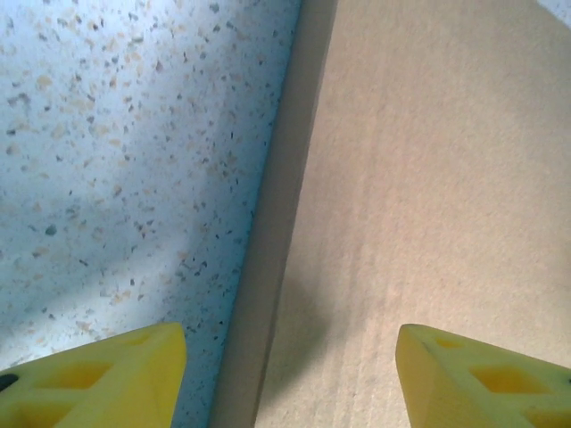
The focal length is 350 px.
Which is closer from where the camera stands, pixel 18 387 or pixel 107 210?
pixel 18 387

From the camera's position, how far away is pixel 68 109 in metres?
0.12

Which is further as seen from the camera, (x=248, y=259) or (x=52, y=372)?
(x=248, y=259)

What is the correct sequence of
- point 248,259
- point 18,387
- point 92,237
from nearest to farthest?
point 18,387
point 92,237
point 248,259

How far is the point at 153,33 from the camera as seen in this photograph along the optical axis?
134 millimetres

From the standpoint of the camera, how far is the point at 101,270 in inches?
4.77

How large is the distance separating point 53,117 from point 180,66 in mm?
50

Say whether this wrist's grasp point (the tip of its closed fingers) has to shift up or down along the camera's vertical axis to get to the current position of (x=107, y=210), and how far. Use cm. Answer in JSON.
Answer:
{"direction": "up", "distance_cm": 3.5}

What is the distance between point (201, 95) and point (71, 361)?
107 mm

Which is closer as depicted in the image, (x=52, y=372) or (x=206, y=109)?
(x=52, y=372)

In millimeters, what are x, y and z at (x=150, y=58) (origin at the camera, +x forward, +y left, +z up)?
(133, 52, 60)

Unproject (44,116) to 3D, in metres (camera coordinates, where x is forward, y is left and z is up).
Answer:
(0.115, 0.081, 0.033)

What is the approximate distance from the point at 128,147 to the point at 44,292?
0.185 ft

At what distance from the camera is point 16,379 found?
0.06 metres

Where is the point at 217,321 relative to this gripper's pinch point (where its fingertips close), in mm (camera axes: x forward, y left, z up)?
(48, 29, -10)

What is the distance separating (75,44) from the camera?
121mm

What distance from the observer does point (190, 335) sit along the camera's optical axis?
13.6 cm

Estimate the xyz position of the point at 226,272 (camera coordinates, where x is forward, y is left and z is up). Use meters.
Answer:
(0.144, 0.025, -0.024)

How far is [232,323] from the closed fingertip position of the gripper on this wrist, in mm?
53

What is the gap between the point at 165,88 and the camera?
5.33 inches

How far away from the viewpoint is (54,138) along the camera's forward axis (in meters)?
0.12

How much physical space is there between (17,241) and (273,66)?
122 millimetres

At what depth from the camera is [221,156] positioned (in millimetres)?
146

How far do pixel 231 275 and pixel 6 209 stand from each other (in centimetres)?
8.0

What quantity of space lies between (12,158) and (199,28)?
0.281 ft

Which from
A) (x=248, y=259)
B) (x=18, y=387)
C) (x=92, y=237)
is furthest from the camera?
(x=248, y=259)

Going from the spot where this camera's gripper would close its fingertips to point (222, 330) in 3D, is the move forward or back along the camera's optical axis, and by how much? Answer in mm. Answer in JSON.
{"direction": "forward", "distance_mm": 49}
